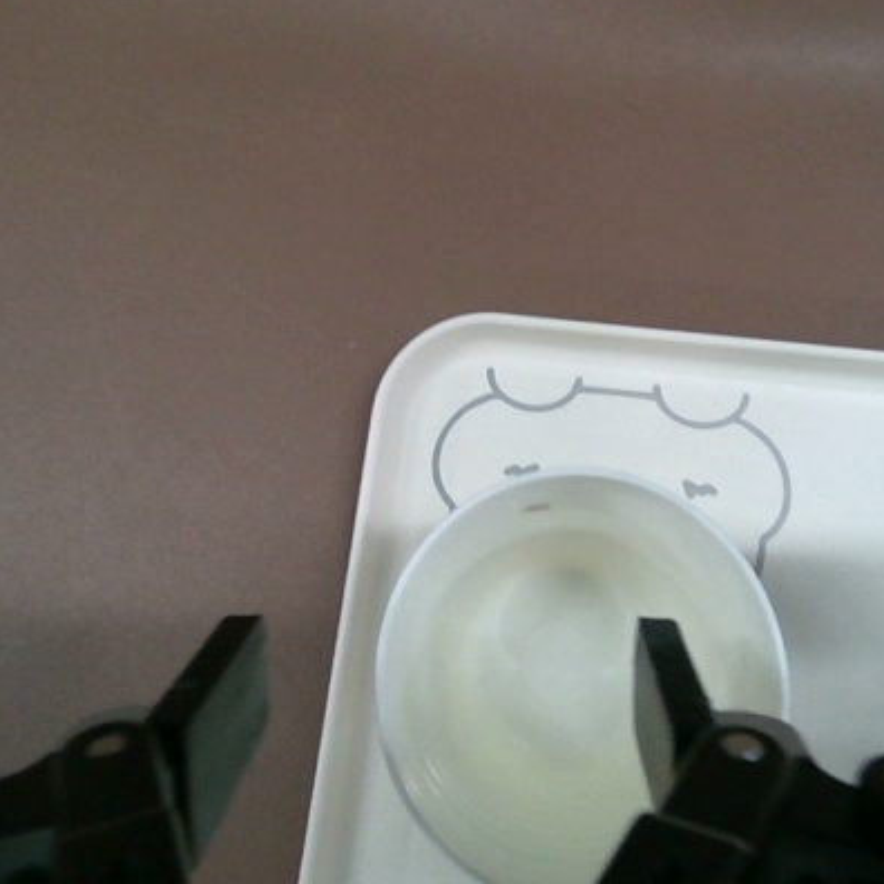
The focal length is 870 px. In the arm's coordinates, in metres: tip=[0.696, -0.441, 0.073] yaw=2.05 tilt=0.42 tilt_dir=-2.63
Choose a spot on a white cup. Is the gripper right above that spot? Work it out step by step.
White cup: pixel (512, 610)
Going straight down, the gripper lands at: (451, 684)
Offset right in the picture ≈ 0.013 m
Offset up in the picture ≈ 0.014 m
Picture right, in the arm's axes = (cos(yaw), sin(yaw)) = (cos(2.05), sin(2.05)) = (-0.461, 0.887)
Picture up, in the arm's axes = (-sin(yaw), cos(yaw)) = (-0.887, -0.461)
Move = offset right * picture right + offset up * picture up = 0.013 * (-0.461, 0.887) + 0.014 * (-0.887, -0.461) = (-0.018, 0.005) m
Target = tip + move = (0.696, -0.441) + (-0.018, 0.005) = (0.678, -0.436) m
Distance to move = sqrt((-0.018)^2 + 0.005^2) = 0.019 m
Lined up (within 0.02 m)? 0.019 < 0.02, so yes
